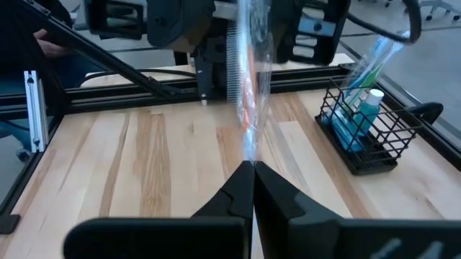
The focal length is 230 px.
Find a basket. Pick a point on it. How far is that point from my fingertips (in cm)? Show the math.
Where the fingertips would meet: at (253, 169), depth ≈ 10.9 cm
Basket: at (382, 143), depth ≈ 38.5 cm
Forward = object depth − fingertip depth = 38.5 − 10.9 = 27.6 cm
Right of the fingertips ≈ 24.2 cm
Down from the fingertips ≈ 0.4 cm
Straight-line distance = √(forward² + right² + down²) = √(27.6² + 24.2² + 0.4²) = 36.7 cm
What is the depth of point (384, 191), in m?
0.370
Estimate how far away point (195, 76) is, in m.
0.611
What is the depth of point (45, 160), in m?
0.412
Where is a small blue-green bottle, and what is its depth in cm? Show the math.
Position in the image: (369, 108)
Edges: (358, 107), (375, 118)
Apparent size = √((375 − 358)² + (118 − 107)²) = 20 px
Real size ≈ 3.4 cm
Depth = focal length × real size ÷ apparent size = 230 × 3.4 ÷ 20 = 39.1 cm
